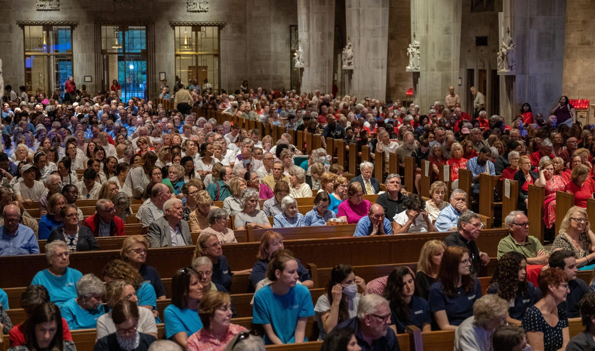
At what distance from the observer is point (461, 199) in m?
8.84

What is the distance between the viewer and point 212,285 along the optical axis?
6277 mm

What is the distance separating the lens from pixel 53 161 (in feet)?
40.5

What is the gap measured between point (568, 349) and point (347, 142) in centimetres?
1100

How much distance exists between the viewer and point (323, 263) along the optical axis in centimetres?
838

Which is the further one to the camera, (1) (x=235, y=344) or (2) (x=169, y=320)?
(2) (x=169, y=320)

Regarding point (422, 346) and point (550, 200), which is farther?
point (550, 200)

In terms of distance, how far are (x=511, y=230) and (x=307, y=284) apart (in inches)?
84.4

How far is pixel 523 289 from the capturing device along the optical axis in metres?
6.32

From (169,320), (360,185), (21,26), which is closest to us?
(169,320)

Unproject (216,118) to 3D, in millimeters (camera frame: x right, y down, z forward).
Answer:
(-2591, -1831, 25578)

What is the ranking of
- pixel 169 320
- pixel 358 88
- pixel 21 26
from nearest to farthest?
pixel 169 320 → pixel 358 88 → pixel 21 26

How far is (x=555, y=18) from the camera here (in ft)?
60.4

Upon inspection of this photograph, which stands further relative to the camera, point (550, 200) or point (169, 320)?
point (550, 200)

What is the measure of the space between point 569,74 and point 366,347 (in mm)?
20397

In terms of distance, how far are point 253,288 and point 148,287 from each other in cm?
108

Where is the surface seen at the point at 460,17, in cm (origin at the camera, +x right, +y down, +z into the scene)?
(480, -465, 2367)

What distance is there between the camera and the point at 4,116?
20.2 m

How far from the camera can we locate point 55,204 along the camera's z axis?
26.1ft

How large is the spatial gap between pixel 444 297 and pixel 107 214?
12.0 feet

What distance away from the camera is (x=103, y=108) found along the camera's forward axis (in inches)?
901

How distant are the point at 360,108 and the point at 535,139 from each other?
31.3ft

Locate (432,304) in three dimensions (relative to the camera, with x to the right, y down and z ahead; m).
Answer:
(1.04, 0.99, 6.17)
